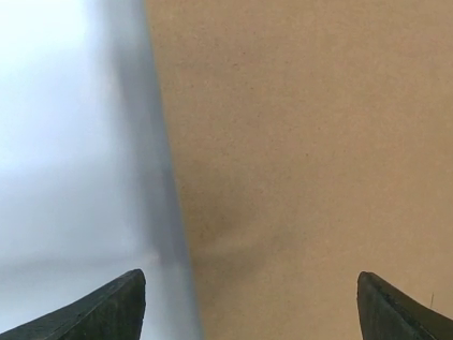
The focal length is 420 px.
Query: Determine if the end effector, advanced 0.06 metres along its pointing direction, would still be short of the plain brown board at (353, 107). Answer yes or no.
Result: Yes.
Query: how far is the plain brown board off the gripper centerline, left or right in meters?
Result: Right by 0.050 metres.
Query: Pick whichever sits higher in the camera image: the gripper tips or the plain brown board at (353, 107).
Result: The plain brown board at (353, 107).
